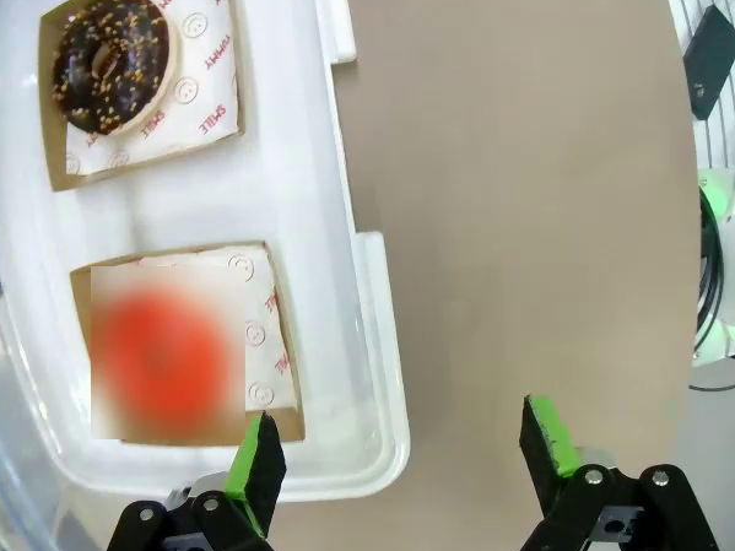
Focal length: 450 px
The spot at pixel (417, 71) sits 25.4 cm from the camera.
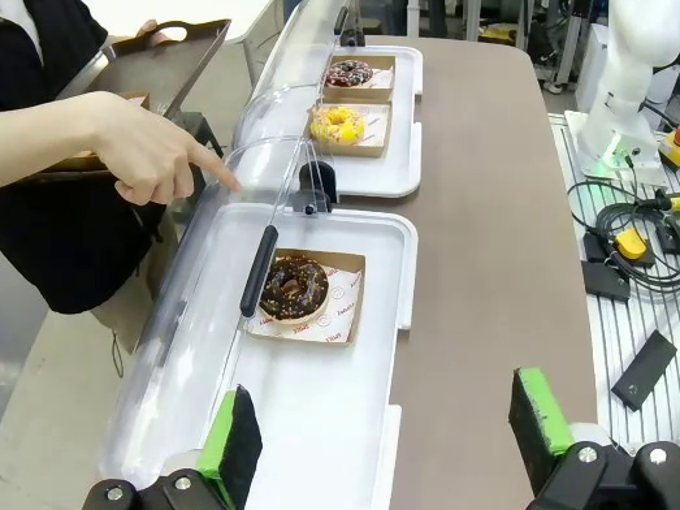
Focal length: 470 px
The chocolate donut at (295, 285) sits 60.1 cm from the camera.
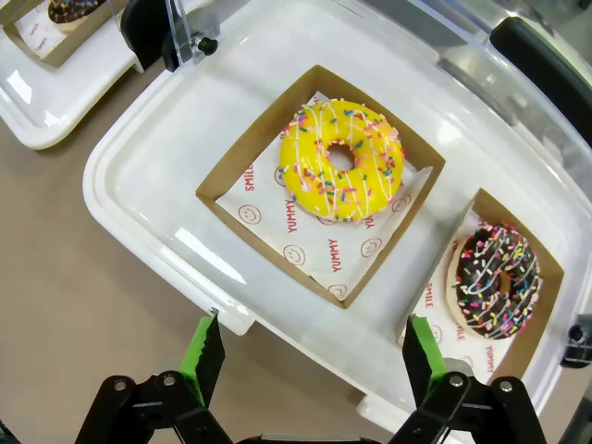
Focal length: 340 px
The yellow donut at (342, 159) sits 25.4 cm from the camera.
